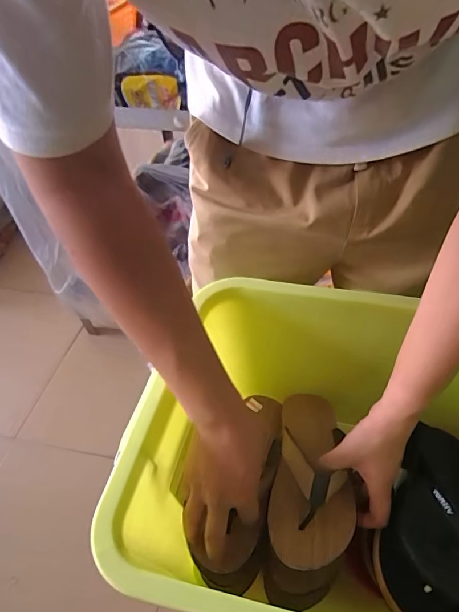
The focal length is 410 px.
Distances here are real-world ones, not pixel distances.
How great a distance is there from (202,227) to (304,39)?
27.7 cm

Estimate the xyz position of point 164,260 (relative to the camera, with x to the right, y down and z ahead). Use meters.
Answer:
(-0.058, -0.036, 0.389)

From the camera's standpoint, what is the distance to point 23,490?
120.4 cm

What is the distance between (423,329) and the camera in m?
0.395

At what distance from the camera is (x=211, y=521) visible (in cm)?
39.5

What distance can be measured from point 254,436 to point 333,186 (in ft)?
1.035

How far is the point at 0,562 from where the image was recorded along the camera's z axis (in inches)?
41.98

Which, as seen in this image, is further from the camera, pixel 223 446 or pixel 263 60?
pixel 223 446

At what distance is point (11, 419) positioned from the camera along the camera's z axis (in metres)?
1.760

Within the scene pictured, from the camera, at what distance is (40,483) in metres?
1.239

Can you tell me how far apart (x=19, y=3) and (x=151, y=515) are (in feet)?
1.330

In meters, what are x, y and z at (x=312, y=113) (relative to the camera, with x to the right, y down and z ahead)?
(0.092, -0.201, 0.485)

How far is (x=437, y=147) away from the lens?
1.591ft

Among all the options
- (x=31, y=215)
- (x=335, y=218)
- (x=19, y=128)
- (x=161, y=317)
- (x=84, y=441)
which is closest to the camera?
(x=19, y=128)

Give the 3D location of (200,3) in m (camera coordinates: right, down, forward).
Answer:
(-0.016, -0.176, 0.285)

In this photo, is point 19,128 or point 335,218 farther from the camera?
point 335,218

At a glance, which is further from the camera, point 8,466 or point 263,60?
point 8,466

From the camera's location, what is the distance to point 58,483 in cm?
126.6

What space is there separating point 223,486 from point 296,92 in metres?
0.370

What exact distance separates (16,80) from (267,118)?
11.55 inches

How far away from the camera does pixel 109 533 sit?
1.054 feet

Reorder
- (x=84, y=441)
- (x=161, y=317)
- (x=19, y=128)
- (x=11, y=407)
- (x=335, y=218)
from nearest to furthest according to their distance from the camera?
(x=19, y=128) < (x=161, y=317) < (x=335, y=218) < (x=84, y=441) < (x=11, y=407)

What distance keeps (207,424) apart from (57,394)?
3.834 feet
